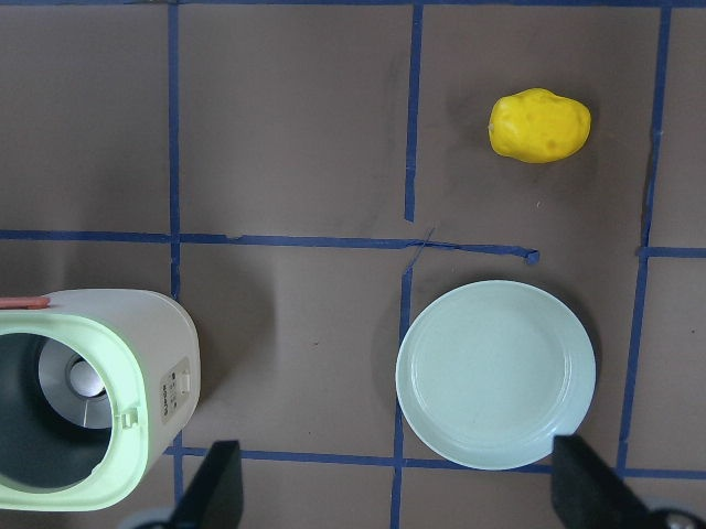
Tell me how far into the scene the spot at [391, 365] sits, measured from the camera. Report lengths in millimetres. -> About 543 mm
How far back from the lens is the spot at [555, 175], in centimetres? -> About 50.8 cm
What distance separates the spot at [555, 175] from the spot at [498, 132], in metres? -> About 0.085 m
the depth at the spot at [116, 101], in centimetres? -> About 52.1 cm
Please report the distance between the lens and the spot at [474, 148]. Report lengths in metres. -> About 0.509 m
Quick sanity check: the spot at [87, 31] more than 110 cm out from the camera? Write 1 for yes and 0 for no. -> 0
